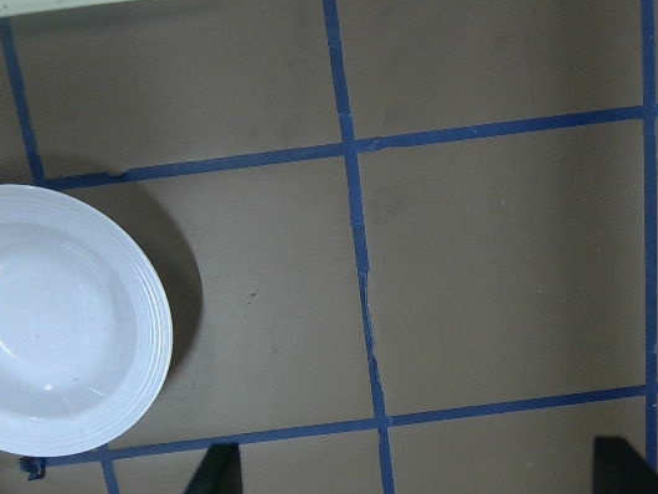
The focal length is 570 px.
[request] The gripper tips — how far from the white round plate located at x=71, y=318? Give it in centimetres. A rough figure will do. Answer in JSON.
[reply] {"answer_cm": 40}
